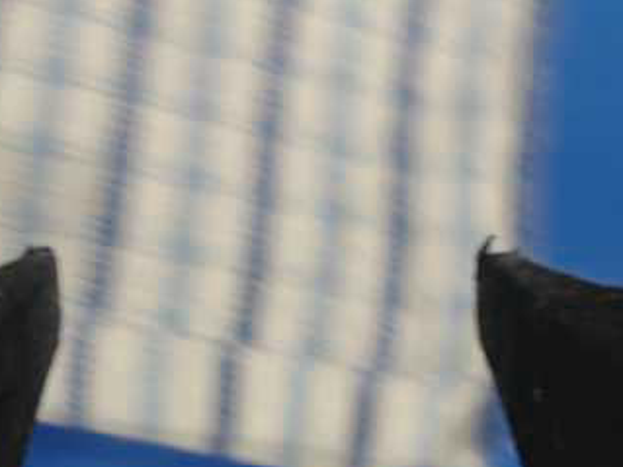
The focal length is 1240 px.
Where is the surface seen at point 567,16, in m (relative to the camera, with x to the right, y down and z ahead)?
(0.057, -0.049, 0.283)

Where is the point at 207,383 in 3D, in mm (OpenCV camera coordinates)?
(-20, 29, 238)

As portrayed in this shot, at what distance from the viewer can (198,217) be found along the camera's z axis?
9.34 inches

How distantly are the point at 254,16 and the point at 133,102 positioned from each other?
0.031 meters

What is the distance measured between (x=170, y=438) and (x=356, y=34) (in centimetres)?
9.0

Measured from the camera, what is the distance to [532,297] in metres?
0.140

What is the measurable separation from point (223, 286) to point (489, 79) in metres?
0.076

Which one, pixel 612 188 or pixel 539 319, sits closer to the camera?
pixel 539 319

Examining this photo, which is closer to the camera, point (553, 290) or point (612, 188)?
point (553, 290)

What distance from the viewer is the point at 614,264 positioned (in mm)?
285

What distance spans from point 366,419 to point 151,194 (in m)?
0.064

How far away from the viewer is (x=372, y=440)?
0.252 metres

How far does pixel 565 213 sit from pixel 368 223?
0.051m

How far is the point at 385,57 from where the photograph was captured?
10.14 inches

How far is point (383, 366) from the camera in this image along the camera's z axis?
10.00 inches

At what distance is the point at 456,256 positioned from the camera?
0.862ft

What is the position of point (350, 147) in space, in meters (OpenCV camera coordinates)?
(0.008, -0.017, 0.253)

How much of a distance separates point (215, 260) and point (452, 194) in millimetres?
55

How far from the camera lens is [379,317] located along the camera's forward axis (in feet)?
0.835

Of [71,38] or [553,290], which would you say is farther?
[71,38]

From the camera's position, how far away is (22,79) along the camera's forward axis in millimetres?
224
